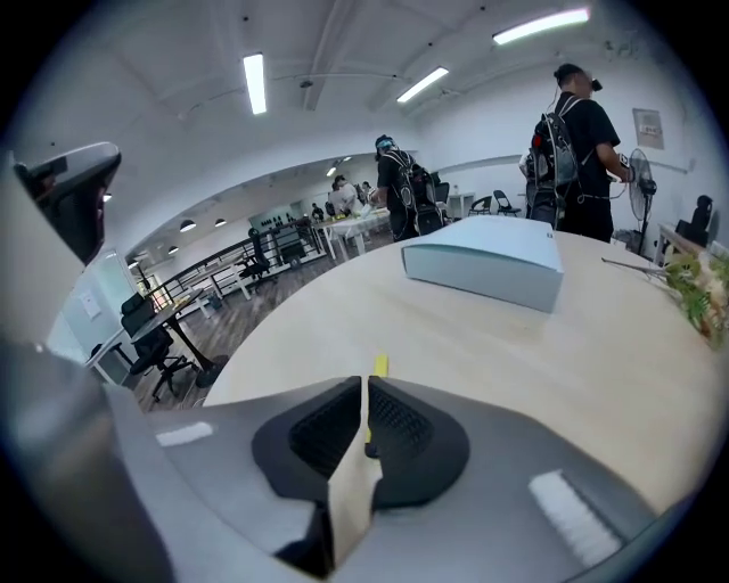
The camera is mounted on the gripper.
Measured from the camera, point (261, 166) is 2.87 meters away.
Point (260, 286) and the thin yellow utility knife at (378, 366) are 3.87 meters apart.
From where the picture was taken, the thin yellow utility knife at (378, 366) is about 0.18 meters away.
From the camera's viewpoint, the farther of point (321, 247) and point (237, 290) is point (321, 247).
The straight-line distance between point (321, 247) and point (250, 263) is 1.78 meters.
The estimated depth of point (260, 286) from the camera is 3.31 meters.
